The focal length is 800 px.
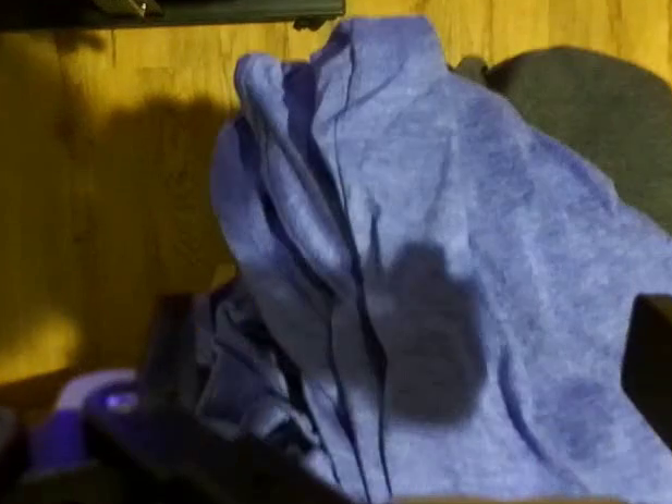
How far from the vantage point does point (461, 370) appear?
249mm

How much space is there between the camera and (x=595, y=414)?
25.4 cm

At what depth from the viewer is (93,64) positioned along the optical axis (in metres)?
1.22

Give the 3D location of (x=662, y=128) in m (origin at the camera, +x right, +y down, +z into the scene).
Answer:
(0.131, -0.050, 0.337)

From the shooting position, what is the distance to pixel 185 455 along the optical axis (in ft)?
0.31

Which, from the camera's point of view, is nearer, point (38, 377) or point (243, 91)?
point (243, 91)

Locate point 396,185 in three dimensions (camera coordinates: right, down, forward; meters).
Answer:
(0.020, -0.022, 0.268)

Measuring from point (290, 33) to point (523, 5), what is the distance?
1.179 ft

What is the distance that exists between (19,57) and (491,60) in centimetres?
73.7

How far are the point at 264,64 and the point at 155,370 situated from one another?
0.26 m

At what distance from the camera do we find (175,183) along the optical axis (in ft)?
4.07

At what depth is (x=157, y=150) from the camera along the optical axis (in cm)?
123.3

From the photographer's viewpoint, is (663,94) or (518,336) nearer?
(518,336)

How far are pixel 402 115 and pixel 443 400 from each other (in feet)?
0.32

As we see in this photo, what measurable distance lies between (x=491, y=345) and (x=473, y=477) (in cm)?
4.0

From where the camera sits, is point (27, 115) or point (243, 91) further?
point (27, 115)

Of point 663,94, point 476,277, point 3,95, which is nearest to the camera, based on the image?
point 476,277

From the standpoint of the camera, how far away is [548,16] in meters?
1.26

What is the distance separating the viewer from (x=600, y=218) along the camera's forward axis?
27.7 centimetres

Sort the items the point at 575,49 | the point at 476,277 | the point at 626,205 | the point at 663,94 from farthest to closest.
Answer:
the point at 575,49 → the point at 663,94 → the point at 626,205 → the point at 476,277

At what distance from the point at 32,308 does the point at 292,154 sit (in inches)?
41.36

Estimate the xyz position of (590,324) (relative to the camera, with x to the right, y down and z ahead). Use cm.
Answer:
(7.9, 2.3, 26.0)

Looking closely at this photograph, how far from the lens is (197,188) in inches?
48.89
